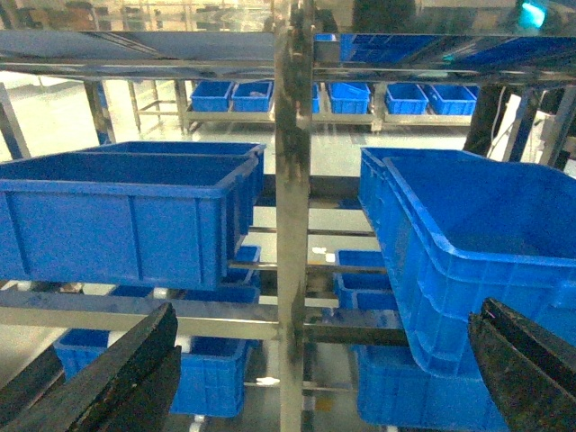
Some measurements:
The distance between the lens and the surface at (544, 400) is 0.077 m.
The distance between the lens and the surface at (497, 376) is 0.092 m.
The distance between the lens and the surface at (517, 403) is 0.085 m.
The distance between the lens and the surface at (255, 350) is 1.201 m.
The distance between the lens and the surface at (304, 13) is 0.328 m.
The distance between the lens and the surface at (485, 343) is 0.096 m.
